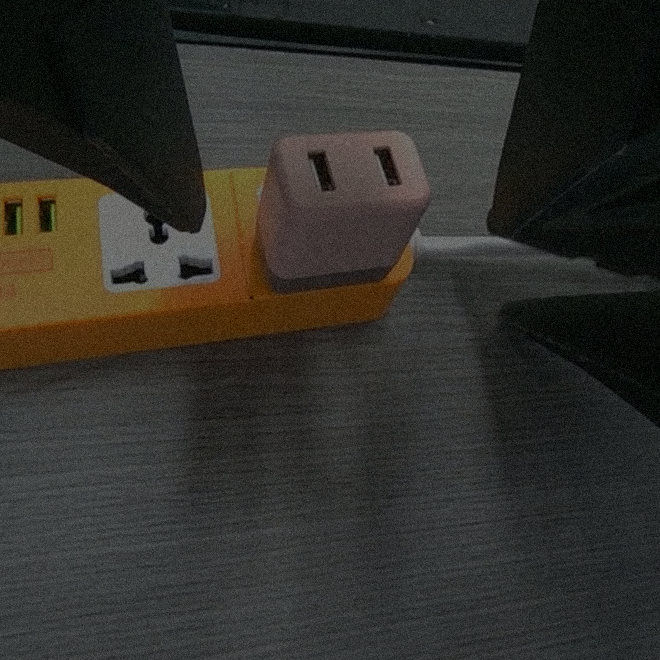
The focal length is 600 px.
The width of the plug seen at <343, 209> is 4.8 centimetres.
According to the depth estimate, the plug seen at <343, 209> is 14.7 centimetres from the camera.
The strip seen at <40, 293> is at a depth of 16.7 centimetres.
